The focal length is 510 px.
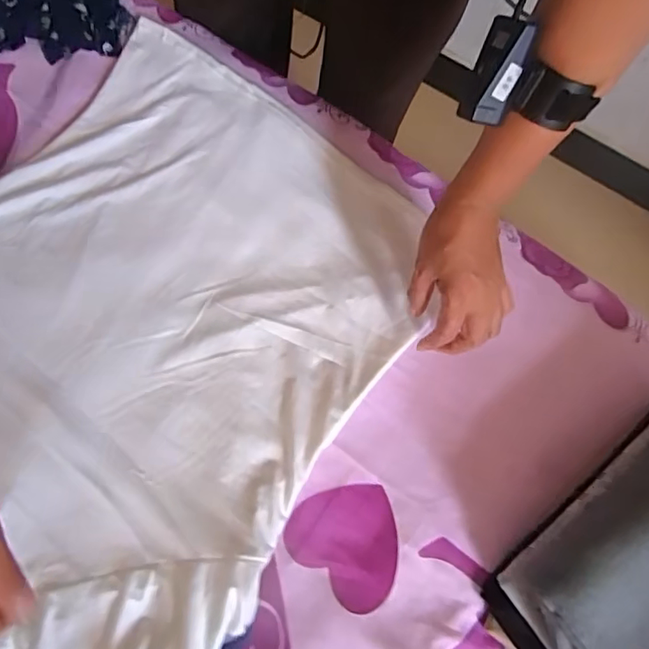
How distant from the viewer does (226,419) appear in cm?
52.7

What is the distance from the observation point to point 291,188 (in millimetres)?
597

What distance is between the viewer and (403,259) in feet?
1.88

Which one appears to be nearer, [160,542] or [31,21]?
[160,542]

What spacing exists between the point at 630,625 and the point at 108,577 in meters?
0.43

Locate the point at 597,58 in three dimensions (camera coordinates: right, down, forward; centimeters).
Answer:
(18.5, -18.4, 35.8)

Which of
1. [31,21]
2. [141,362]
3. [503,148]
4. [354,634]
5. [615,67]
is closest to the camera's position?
[615,67]

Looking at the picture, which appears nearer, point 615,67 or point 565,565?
point 615,67

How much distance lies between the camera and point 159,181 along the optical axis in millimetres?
590

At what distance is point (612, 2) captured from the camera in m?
0.33

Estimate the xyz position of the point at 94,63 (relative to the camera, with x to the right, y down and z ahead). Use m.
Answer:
(-0.300, -0.339, 0.622)

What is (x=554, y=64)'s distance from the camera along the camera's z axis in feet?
1.21

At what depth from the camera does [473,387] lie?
572mm

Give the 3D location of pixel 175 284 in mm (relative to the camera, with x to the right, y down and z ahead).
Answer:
(-173, -47, 566)

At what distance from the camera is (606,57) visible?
0.36 m

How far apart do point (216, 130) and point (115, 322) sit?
0.850 ft

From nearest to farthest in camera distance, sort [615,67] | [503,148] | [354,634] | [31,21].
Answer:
[615,67] < [503,148] < [354,634] < [31,21]

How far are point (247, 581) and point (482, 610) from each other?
0.22 meters

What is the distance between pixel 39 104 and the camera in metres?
0.61

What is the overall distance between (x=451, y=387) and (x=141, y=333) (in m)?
0.34

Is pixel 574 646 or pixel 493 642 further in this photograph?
pixel 493 642

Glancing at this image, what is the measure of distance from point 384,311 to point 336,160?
19.2 centimetres

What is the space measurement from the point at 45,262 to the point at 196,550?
0.35 m
